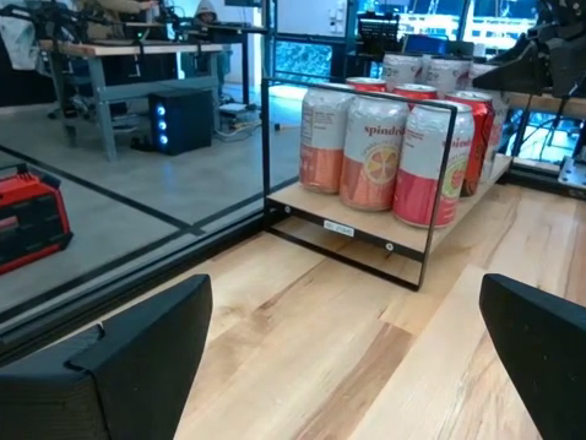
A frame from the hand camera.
**Question:** To center the red can at (x=482, y=101) on the gripper's axis, what sideways and vertical motion is required? Answer in centimeters.
**Answer:** right by 17.6 cm and up by 3.2 cm

**Question:** Ignoring left-right and up-down, how far ahead of the fingers along the tool axis is the red can at (x=482, y=101)? Answer in centimeters.
**Answer:** roughly 35.4 cm

**Question:** From the tips of the fingers, how far forward along the approach axis is the white Spindrift can at (x=326, y=103)? Answer in centimeters.
**Answer:** roughly 33.2 cm

